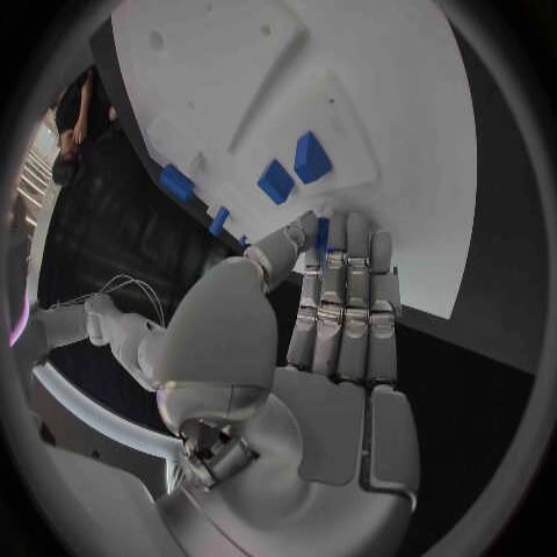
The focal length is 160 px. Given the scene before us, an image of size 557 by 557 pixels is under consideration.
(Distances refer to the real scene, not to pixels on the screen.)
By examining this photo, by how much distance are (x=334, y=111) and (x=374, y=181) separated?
0.040 metres

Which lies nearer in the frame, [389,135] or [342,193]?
[389,135]

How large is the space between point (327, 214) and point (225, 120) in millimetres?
100

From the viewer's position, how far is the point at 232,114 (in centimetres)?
8.4

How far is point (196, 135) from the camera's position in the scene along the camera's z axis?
0.398ft

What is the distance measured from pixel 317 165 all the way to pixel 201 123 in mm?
115

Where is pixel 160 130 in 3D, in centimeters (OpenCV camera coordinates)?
(-15.6, -15.4, 13.5)

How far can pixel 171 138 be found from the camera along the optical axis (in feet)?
0.471

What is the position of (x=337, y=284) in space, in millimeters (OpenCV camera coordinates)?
(33, 3, 91)

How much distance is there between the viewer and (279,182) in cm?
10.1

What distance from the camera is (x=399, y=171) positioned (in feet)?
0.198

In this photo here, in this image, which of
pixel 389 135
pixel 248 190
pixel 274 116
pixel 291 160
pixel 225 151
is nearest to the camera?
pixel 389 135

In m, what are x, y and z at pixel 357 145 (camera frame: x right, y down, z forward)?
(0.036, -0.050, 0.059)

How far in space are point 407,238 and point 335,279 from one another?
0.200 feet

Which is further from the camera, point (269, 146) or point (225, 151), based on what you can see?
point (225, 151)

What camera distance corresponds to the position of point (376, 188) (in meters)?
0.078

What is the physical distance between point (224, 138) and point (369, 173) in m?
0.116

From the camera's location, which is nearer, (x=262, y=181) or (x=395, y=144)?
(x=395, y=144)

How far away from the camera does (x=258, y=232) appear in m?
0.251

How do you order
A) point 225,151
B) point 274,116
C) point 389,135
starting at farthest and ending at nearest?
point 225,151, point 274,116, point 389,135

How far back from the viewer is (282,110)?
0.213 ft

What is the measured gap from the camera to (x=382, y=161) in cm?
6.3

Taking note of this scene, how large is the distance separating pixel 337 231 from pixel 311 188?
3.0cm
